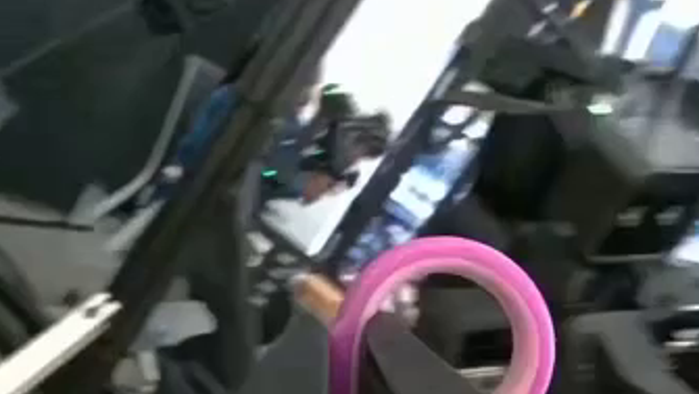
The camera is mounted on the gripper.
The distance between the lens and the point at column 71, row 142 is 3.11 meters.
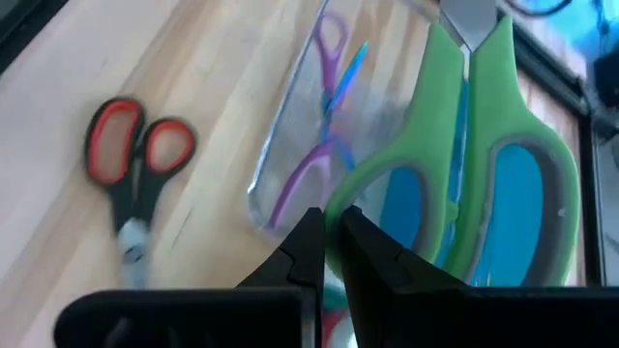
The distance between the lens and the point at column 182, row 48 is 0.27 meters.
